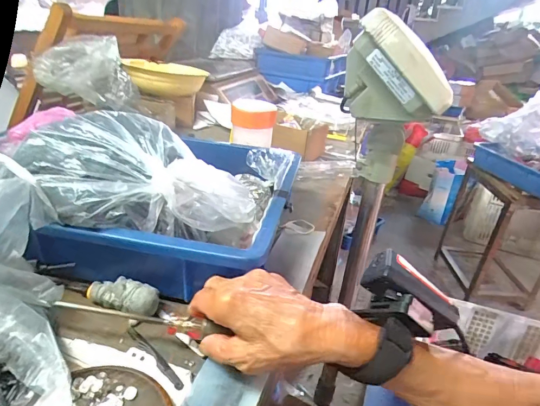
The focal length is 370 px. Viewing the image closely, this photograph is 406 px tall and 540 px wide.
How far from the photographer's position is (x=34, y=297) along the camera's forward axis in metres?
0.305

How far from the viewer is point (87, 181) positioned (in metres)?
0.333

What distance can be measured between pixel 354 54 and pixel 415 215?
1.692 m

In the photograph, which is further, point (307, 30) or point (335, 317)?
point (307, 30)

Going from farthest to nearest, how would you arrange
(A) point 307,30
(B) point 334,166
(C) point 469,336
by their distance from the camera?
(A) point 307,30
(C) point 469,336
(B) point 334,166

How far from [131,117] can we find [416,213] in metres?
1.897

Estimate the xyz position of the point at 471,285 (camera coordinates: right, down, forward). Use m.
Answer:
(0.720, 0.295, 1.332)

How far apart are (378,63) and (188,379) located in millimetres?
421

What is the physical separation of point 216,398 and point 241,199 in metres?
0.175

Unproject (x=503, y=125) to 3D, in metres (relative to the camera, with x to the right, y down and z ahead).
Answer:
(0.781, -0.260, 1.248)

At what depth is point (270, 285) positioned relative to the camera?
28.0 cm

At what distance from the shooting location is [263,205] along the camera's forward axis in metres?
0.504

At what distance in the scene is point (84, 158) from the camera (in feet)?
1.125

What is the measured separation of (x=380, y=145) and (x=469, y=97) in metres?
2.277

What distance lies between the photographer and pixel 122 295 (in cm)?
33.9

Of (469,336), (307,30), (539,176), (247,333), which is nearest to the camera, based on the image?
(247,333)

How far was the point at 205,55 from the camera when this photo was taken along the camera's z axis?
4.532 ft

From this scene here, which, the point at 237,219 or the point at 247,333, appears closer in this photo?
the point at 247,333

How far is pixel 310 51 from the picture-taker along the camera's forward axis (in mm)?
1348

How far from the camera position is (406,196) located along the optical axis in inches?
84.88

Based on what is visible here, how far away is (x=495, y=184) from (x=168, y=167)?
1.167m

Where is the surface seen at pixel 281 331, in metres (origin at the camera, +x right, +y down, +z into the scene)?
(0.007, 0.086, 0.249)
